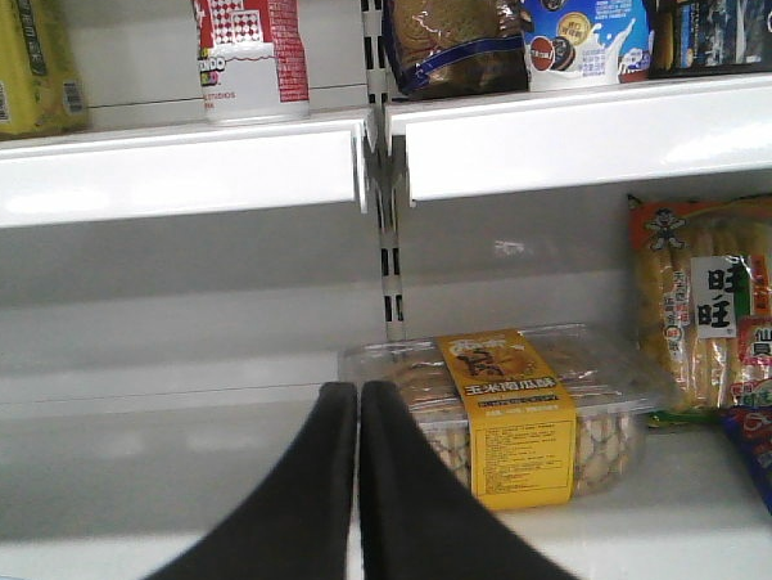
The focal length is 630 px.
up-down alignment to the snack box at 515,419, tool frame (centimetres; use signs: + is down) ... 18
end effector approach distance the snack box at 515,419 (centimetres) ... 26
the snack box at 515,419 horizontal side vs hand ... right
